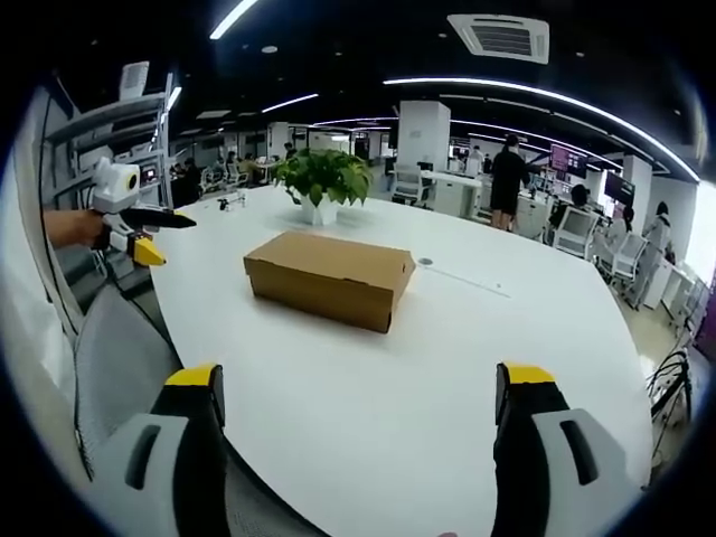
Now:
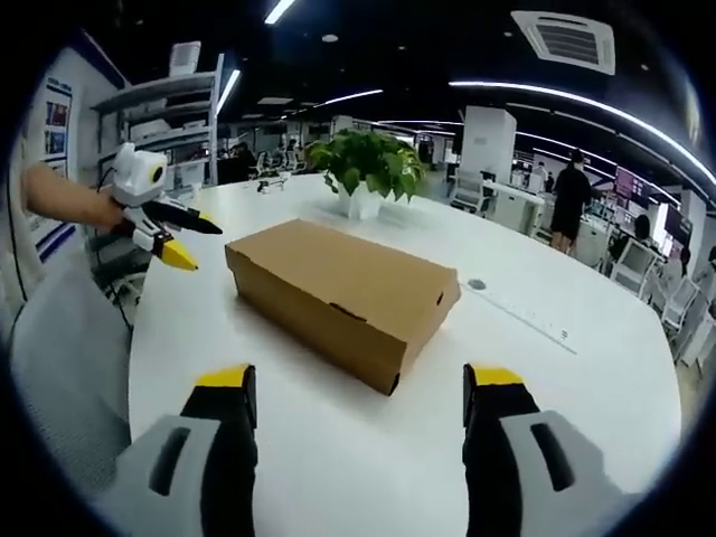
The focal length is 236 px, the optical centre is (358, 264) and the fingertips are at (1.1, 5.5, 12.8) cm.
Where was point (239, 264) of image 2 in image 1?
[258, 269]
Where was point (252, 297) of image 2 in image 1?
[267, 292]
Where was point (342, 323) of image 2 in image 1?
[347, 291]
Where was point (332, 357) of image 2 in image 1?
[341, 317]
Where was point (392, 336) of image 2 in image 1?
[384, 288]
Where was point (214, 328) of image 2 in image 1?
[245, 319]
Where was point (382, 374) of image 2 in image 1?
[378, 317]
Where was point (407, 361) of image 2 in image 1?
[393, 305]
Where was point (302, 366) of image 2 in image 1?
[319, 327]
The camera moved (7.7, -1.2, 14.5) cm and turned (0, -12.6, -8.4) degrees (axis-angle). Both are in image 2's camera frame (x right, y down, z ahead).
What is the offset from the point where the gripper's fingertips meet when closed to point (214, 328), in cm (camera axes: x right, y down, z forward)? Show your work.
Match in image 1: (245, 319)
Lens distortion: too large to triangulate
Estimated depth: about 28.2 cm
Right of the camera: about -20.6 cm
Down from the camera: about 9.1 cm
From the fingertips = (right, down, depth) - fingertips = (-20.6, 9.1, 28.2) - (1.1, 5.5, 12.8) = (-21.7, 3.6, 15.4) cm
Would closing now pinch that exact spot? no
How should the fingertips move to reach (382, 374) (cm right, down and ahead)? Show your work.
Match in image 1: (378, 317)
Lens distortion: too large to triangulate
Estimated depth: about 21.2 cm
Right of the camera: about 2.3 cm
Down from the camera: about 10.7 cm
From the fingertips = (right, down, depth) - fingertips = (2.3, 10.7, 21.2) - (1.1, 5.5, 12.8) = (1.2, 5.2, 8.4) cm
Would closing now pinch that exact spot? no
